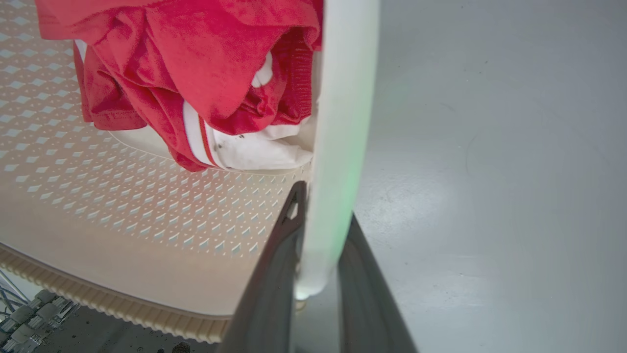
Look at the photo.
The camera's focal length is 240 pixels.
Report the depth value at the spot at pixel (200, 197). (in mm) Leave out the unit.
204

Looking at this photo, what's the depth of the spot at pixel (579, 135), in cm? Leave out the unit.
19.6

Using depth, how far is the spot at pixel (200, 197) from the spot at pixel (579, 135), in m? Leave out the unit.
0.328

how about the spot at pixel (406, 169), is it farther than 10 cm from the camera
yes

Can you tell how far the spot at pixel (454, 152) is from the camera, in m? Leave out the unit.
0.224

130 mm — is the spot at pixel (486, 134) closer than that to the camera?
no

